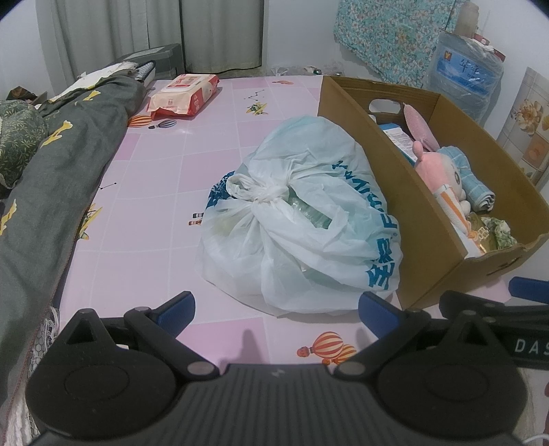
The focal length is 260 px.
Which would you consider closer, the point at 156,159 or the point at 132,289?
the point at 132,289

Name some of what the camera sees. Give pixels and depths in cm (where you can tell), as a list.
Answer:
- red-and-white tissue pack (185, 94): 47.0 cm
- dark grey quilt (58, 154)
- knotted white plastic bag (299, 220): 22.0 cm
- pink worktop (154, 220): 32.2 cm

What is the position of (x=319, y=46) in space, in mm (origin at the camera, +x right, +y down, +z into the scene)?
(348, -1577, 1727)

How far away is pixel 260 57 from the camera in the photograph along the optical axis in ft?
6.497

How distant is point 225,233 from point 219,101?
452mm

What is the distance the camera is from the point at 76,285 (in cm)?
24.5

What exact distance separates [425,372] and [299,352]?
0.649 ft

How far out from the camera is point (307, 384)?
0.054m

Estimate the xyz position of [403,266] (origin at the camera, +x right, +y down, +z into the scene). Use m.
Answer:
(0.137, 0.036, 0.258)

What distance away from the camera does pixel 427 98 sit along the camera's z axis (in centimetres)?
42.5

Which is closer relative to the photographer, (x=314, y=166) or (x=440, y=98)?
(x=314, y=166)

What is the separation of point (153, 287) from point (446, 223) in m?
0.305

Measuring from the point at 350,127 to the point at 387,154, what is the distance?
0.101 meters

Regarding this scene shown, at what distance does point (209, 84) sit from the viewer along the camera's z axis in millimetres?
542

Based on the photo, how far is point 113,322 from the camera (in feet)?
0.260

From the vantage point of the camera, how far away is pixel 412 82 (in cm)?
103.7

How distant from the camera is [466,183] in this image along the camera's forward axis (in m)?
0.334

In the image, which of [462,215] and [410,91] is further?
[410,91]
